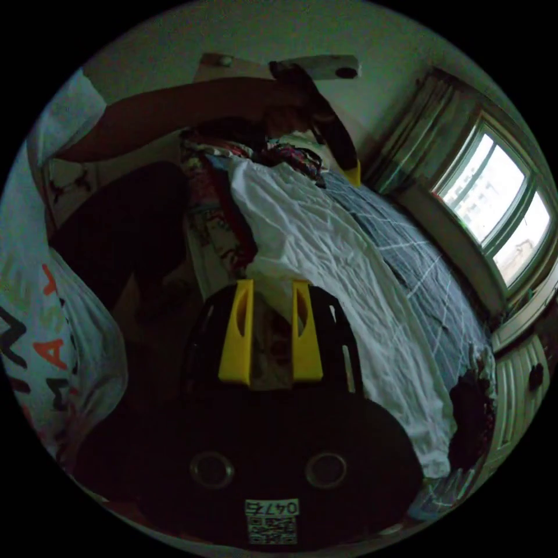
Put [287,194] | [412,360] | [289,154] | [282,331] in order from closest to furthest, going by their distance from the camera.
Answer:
[282,331] < [412,360] < [287,194] < [289,154]

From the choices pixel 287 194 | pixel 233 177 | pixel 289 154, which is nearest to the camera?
pixel 233 177

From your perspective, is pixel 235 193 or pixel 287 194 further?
pixel 287 194

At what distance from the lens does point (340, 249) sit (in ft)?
1.43

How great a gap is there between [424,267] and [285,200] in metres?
1.03

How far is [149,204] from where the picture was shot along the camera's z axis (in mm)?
320

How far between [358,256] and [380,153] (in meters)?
2.35

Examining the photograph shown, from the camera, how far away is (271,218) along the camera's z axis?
0.38 m

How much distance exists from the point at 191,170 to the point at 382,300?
2.643 ft

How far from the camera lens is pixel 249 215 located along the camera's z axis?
35.1 centimetres

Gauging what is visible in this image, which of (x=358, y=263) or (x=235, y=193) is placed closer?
(x=235, y=193)

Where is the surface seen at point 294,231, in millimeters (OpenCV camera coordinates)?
(37, -129, 388)

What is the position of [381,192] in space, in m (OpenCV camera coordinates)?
(1.351, -1.221, 1.738)

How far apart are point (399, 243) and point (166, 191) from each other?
3.723ft

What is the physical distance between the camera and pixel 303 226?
409 mm

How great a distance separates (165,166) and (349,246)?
1.953 feet

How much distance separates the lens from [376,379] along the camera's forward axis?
0.846 feet

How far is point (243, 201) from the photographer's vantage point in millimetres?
364

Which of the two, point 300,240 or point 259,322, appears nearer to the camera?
point 259,322

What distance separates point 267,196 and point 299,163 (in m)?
0.45

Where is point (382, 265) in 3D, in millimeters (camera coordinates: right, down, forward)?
(319, -59, 447)

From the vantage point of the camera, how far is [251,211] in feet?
1.18

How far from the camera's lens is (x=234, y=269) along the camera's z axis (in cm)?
31.1
